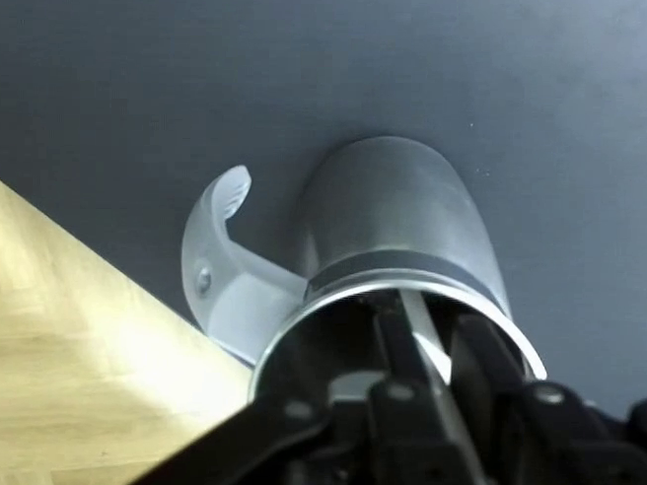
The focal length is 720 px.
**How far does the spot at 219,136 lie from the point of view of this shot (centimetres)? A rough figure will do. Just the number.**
42

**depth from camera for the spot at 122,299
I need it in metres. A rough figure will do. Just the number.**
1.25

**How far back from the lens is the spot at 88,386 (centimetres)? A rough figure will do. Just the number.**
131

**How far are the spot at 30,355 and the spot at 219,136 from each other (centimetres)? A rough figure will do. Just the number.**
103

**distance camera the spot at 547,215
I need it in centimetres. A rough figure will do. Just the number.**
42

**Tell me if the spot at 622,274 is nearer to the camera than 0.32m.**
no

